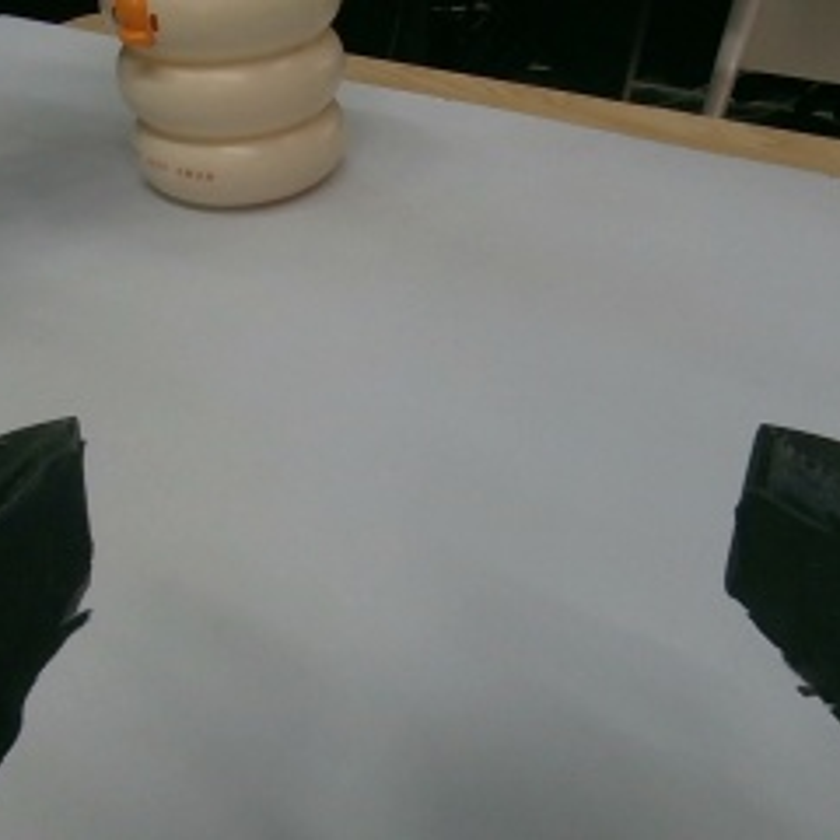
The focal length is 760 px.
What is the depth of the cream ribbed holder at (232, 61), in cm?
32.7
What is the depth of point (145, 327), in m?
0.283
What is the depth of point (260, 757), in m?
0.165
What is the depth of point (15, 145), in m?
0.412
